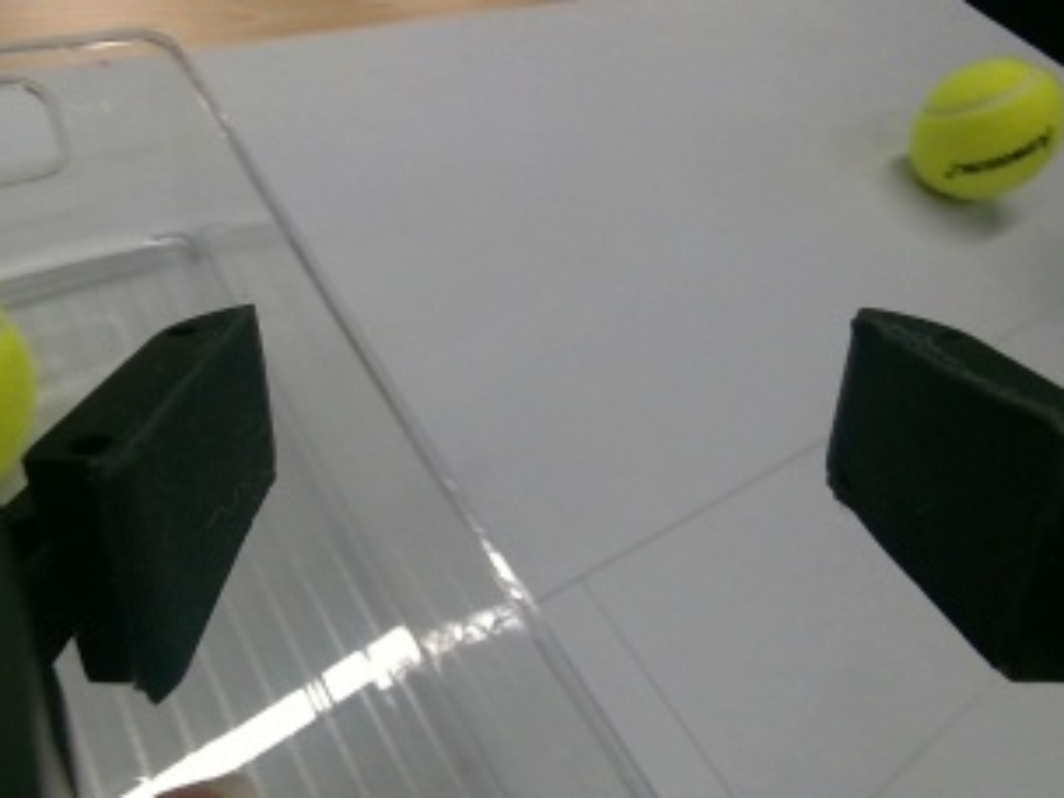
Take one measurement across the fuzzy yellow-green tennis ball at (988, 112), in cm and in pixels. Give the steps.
Physical size ≈ 6.4 cm
Opposite edges: (988, 61), (988, 197)
Apparent size = 197 − 61 = 136 px
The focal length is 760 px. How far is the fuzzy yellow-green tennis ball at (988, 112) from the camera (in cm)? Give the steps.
Distance = focal length × physical size / apparent size = 760 × 6.4 / 136 = 35.8 cm
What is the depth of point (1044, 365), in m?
0.336
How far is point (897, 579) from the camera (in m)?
0.252
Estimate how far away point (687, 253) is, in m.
0.329
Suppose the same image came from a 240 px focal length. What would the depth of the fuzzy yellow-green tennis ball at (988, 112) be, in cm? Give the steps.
Distance = focal length × physical size / apparent size = 240 × 6.4 / 136 = 11.3 cm
